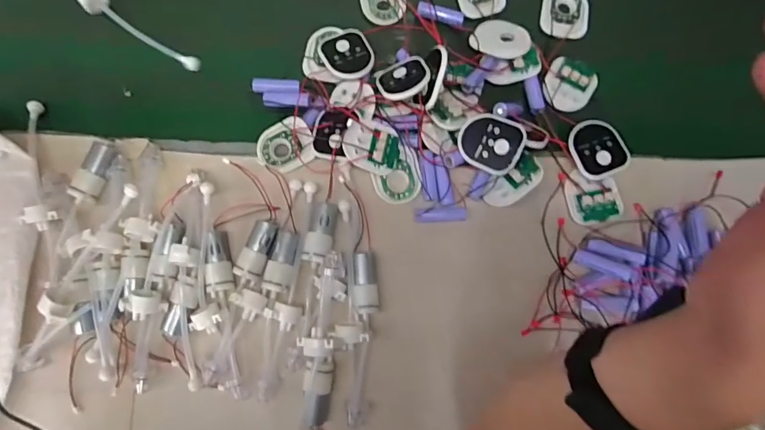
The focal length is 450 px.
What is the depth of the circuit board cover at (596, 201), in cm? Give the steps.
Endpoints: (565, 199), (621, 199)
Actual span ≈ 5.5 cm
Apparent span = 621 - 565 = 56 px
Depth = focal length × actual span / apparent span = 450 × 5.5 / 56 = 44.2 cm
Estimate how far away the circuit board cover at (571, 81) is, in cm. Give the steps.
Endpoints: (581, 61), (556, 110)
Actual span ≈ 5.6 cm
Apparent span = √((581 - 556)² + (110 - 61)²) = 55 px
Depth = focal length × actual span / apparent span = 450 × 5.6 / 55 = 45.8 cm
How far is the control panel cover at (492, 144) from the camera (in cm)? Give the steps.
Endpoints: (460, 128), (521, 155)
Actual span ≈ 6.2 cm
Apparent span = √((521 - 460)² + (155 - 128)²) = 67 px
Depth = focal length × actual span / apparent span = 450 × 6.2 / 67 = 41.6 cm
